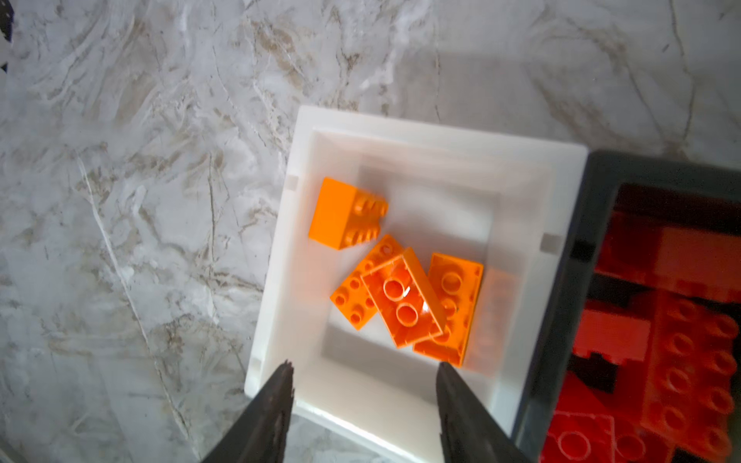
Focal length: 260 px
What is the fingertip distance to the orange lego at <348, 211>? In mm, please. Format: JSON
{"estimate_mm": 70}
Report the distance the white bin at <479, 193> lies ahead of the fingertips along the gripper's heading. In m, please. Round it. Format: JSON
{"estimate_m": 0.10}
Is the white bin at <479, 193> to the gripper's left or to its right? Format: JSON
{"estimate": "right"}
